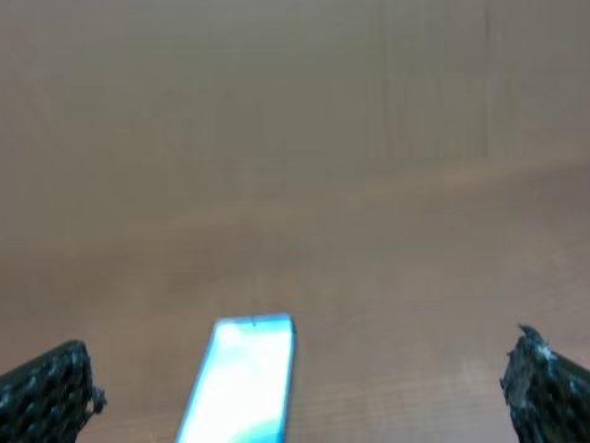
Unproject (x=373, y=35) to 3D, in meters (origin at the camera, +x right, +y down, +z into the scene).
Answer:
(0.105, -0.252, 0.541)

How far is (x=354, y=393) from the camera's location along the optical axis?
294 mm

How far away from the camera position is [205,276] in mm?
474

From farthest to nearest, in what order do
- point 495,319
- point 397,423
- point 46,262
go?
1. point 46,262
2. point 495,319
3. point 397,423

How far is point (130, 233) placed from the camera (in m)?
0.623

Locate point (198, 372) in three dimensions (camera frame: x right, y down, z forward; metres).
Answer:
(-0.083, 0.129, 0.340)

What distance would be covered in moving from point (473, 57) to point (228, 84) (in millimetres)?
346

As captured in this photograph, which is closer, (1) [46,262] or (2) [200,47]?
(2) [200,47]

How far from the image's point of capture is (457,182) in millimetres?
566

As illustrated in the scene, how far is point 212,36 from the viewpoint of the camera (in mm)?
530

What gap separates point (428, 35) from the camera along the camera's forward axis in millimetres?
544

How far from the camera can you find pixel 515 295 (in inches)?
13.90

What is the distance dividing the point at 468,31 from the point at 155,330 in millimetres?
548

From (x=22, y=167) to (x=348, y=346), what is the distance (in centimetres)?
55.2

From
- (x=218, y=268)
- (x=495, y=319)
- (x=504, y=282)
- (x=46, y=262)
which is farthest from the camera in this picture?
(x=46, y=262)

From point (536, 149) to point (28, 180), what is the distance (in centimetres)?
78.0

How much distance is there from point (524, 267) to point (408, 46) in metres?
0.335

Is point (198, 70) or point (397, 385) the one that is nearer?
point (397, 385)

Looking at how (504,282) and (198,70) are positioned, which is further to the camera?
(198,70)

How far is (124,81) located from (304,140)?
10.42 inches

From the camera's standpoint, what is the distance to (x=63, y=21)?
0.511m

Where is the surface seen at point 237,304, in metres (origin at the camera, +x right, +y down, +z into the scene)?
(-0.059, 0.086, 0.414)

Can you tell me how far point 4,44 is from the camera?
519 mm
